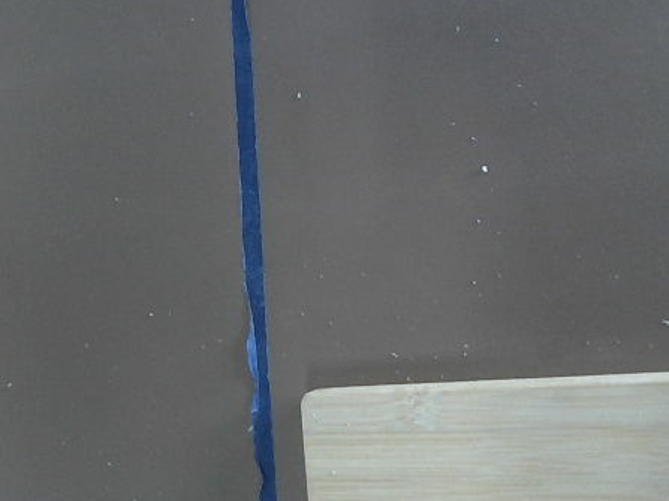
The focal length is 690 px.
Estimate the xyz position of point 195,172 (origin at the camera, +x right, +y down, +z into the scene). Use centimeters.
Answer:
(-6.8, -3.8, 33.8)

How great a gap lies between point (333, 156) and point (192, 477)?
0.17m

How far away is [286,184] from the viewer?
322 millimetres

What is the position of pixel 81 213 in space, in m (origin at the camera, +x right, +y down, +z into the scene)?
(-0.130, -0.019, 0.360)

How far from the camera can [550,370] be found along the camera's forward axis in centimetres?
28.1

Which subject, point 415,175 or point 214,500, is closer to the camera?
point 415,175

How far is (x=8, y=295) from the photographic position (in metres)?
0.37

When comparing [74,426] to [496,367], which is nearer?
[496,367]

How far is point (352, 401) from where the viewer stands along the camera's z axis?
292 millimetres

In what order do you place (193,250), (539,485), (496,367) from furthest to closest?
(193,250) → (496,367) → (539,485)

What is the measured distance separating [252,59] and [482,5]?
0.11 metres

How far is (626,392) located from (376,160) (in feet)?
0.46

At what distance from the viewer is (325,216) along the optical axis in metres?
0.32

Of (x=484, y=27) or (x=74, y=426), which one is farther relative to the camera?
(x=74, y=426)

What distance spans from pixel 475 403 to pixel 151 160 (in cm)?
19.4

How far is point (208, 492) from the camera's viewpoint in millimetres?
330

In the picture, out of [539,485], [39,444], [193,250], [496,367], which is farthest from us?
[39,444]

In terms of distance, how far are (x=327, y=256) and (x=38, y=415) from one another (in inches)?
7.05

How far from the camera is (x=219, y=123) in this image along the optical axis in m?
0.33

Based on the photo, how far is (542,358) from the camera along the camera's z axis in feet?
0.92

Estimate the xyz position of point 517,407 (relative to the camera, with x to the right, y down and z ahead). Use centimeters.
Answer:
(7.1, 6.1, 27.1)

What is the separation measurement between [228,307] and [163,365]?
4.5 centimetres

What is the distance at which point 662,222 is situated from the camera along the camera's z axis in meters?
0.27
